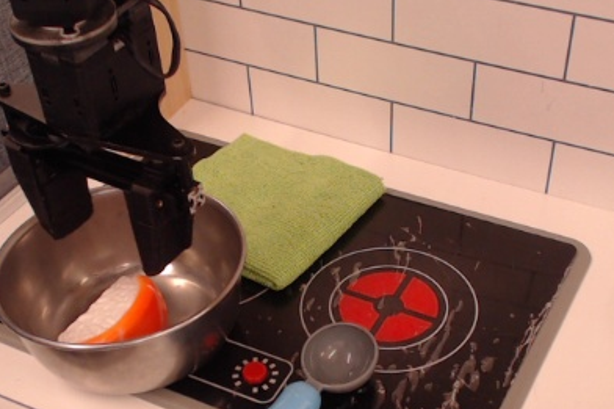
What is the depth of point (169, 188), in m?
0.38
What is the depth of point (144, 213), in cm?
38.7
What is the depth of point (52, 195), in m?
0.42
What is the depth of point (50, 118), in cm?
38.4
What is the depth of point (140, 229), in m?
0.40
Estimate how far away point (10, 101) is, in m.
0.40
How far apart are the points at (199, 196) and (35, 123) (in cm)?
8.2
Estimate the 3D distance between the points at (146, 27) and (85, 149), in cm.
5.9
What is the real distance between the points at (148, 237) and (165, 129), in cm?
4.6
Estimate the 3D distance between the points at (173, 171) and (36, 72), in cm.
6.3
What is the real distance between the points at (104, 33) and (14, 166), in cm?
9.0
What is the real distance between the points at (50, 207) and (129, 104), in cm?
7.0
